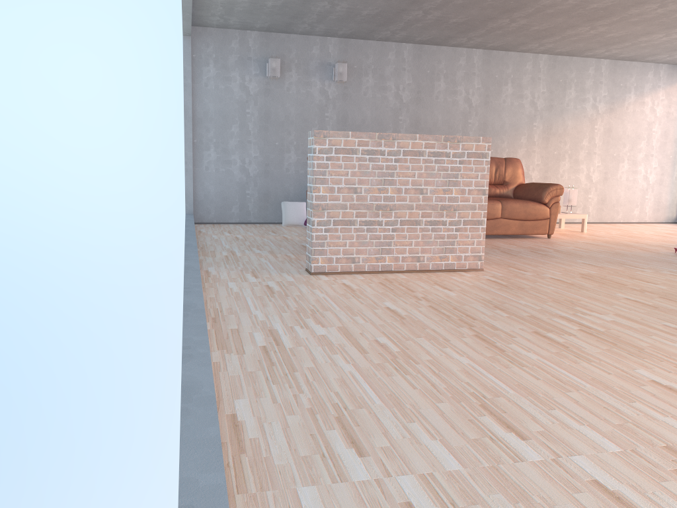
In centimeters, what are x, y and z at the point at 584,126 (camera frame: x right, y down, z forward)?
(372, -192, 886)

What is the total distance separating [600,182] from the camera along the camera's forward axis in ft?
29.8

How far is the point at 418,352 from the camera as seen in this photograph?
262 centimetres

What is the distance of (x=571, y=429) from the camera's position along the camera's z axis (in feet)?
6.16

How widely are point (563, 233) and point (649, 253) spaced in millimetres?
1678

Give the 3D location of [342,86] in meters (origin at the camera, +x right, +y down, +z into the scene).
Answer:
(0.06, -2.24, 7.87)

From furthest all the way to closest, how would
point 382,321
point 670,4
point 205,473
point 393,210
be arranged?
point 670,4, point 393,210, point 382,321, point 205,473

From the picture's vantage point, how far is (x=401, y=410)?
199cm

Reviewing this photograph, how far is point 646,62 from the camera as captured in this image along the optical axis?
29.4ft

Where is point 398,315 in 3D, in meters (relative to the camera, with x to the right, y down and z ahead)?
(0.33, 0.34, 3.24)

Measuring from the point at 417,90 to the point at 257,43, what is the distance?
2.26 meters

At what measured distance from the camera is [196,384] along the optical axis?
1.81m

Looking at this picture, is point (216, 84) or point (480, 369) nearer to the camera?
point (480, 369)

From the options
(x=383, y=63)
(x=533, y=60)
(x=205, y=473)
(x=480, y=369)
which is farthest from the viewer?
(x=533, y=60)

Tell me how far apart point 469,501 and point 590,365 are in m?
1.29

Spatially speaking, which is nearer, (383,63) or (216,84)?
(216,84)

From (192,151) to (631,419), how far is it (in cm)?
651

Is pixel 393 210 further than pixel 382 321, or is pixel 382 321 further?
pixel 393 210

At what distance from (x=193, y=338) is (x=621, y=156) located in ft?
28.4

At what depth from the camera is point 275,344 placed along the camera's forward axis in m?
2.67

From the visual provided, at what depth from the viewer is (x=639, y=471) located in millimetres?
1622

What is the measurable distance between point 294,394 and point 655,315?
2387mm

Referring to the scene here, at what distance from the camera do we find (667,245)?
22.0ft
